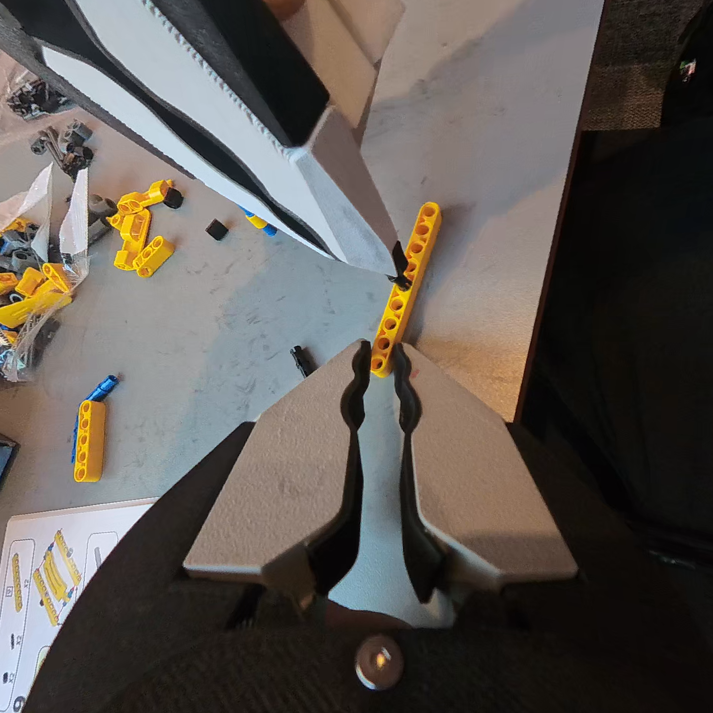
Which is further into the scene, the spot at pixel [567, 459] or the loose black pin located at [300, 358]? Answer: The spot at pixel [567, 459].
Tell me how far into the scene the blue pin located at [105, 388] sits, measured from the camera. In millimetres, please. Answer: Roughly 208 mm.
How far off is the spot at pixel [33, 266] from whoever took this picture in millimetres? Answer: Roughly 255 mm.
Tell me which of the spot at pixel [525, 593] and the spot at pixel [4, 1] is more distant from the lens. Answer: The spot at pixel [4, 1].
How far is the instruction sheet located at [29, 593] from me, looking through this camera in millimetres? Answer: Roughly 191 mm.
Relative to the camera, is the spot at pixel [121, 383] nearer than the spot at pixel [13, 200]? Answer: Yes.
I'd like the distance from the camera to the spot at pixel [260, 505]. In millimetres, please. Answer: Roughly 74 mm.
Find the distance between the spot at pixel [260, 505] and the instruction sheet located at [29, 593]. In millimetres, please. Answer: Roughly 198 mm.
